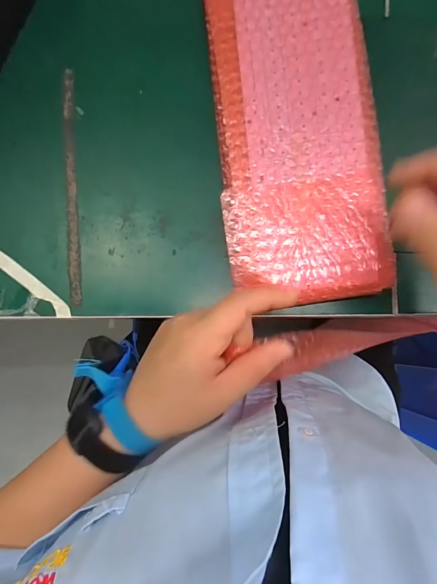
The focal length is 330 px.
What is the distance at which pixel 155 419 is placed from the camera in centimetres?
20.6

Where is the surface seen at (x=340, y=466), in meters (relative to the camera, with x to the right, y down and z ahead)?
(0.069, 0.099, 0.170)

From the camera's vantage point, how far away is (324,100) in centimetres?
28.4

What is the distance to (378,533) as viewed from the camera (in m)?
0.138

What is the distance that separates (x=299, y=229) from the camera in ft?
0.878

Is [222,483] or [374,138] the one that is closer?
[222,483]

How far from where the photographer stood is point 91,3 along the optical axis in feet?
1.098

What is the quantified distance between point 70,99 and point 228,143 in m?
0.148

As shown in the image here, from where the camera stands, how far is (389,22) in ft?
1.054

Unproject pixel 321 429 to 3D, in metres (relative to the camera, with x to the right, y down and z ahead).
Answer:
(0.070, 0.094, 0.208)

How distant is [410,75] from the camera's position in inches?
12.08

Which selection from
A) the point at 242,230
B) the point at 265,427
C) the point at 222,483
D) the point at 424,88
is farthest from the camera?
the point at 424,88

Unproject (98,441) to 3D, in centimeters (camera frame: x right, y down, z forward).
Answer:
(-8.1, 10.3, 22.0)

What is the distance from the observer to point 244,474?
6.43 inches

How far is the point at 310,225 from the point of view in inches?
10.54

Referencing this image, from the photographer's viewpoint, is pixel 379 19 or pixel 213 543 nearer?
pixel 213 543

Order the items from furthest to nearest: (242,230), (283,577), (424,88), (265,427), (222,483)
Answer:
(424,88)
(242,230)
(265,427)
(222,483)
(283,577)

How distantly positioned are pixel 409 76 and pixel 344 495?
1.135 feet

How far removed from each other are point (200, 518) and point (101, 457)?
10.2cm

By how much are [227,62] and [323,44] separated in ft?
0.259

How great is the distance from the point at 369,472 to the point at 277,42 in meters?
0.329

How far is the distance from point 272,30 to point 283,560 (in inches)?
14.60

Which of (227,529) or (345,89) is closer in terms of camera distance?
(227,529)
